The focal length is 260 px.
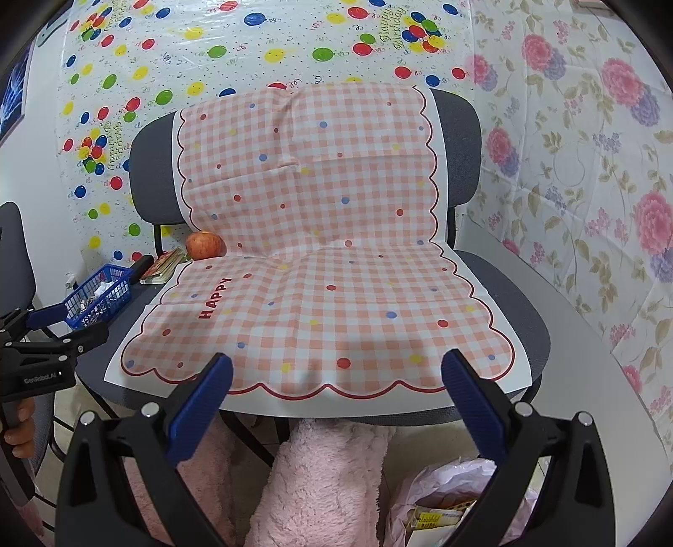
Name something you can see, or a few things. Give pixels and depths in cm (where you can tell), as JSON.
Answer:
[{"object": "red apple", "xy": [205, 245], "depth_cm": 50.5}, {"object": "blue plastic basket", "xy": [100, 297]}]

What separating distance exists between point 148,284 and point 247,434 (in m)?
0.372

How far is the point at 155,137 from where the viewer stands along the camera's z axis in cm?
43.0

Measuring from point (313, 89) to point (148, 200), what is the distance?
45.4 cm

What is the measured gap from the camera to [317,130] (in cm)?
43.8

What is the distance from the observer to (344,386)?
10.28 inches

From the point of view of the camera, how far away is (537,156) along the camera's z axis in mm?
433

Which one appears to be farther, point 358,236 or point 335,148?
point 358,236

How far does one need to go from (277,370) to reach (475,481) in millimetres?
396

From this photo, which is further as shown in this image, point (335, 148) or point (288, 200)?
point (288, 200)

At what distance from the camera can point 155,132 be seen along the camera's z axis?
42.7 centimetres

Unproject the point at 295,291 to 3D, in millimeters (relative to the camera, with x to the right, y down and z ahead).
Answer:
(-60, 11, 386)

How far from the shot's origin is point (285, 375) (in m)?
0.273

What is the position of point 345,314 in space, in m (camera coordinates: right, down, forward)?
(0.013, 0.042, 0.351)

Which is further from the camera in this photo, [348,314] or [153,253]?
[153,253]

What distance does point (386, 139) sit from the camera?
1.468 ft

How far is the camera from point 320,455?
23.9 cm

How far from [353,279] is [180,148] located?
475 mm
